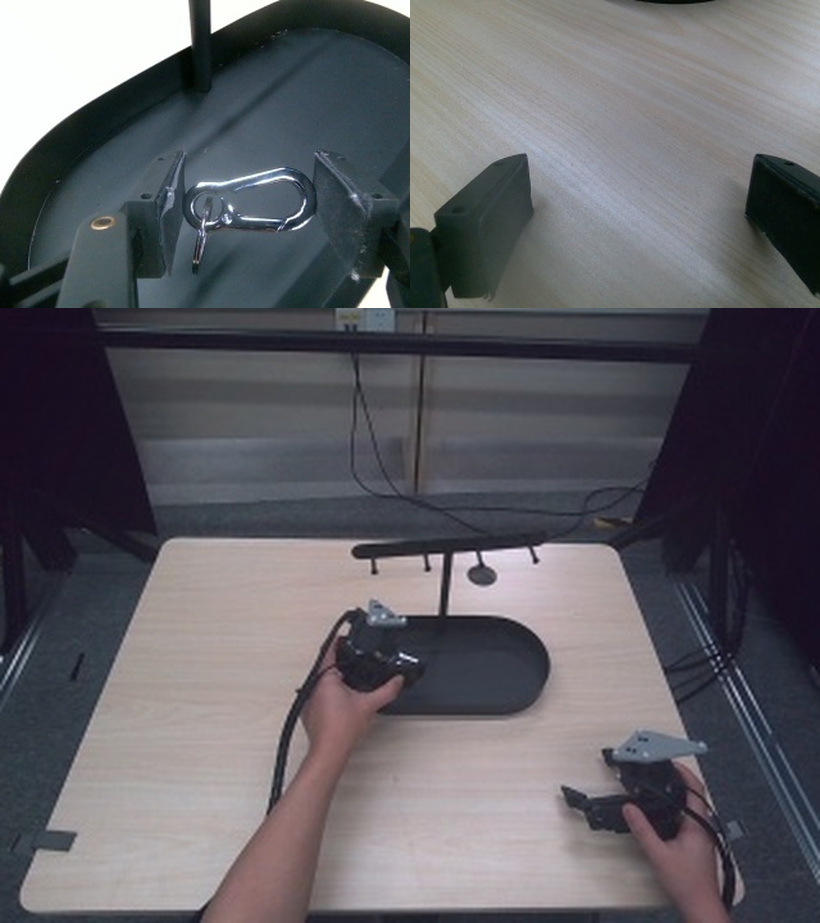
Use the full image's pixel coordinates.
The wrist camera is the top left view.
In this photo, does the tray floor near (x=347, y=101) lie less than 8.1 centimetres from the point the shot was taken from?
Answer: Nope.
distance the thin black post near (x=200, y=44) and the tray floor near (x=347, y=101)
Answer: 11 centimetres.
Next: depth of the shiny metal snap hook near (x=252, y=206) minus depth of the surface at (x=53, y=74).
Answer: -5 centimetres.
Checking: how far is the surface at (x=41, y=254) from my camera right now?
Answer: 14 centimetres.
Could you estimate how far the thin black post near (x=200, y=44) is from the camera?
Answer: 17 centimetres.
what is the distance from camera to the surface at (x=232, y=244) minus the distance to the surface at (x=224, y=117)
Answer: -4 centimetres.
